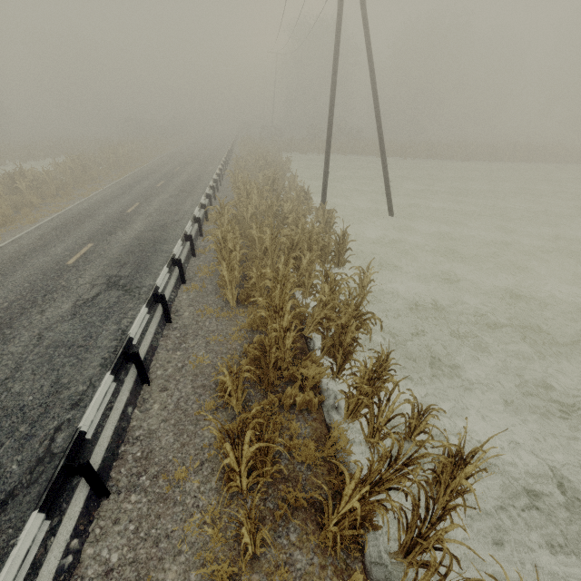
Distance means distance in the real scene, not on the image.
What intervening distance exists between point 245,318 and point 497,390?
6161 mm

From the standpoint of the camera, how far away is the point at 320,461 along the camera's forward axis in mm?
4703

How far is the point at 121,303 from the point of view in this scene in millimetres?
7934

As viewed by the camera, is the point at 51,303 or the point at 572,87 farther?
the point at 572,87

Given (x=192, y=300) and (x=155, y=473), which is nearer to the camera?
(x=155, y=473)

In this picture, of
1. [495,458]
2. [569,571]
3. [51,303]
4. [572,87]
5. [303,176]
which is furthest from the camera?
[572,87]

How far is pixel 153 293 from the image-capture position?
7023 mm

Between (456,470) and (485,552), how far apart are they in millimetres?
1414

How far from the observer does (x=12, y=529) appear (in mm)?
3691

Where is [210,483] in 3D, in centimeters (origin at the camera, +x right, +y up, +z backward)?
(-120, -288, -434)

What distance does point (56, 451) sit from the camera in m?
4.54

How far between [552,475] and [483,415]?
127 cm

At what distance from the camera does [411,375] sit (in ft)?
22.4

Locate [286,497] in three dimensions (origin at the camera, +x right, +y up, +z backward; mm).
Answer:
(-59, -2985, -4199)

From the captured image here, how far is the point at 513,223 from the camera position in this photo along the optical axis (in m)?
16.3

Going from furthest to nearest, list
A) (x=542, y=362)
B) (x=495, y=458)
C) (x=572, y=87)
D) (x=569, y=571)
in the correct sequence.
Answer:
(x=572, y=87)
(x=542, y=362)
(x=495, y=458)
(x=569, y=571)

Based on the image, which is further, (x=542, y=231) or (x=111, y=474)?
(x=542, y=231)
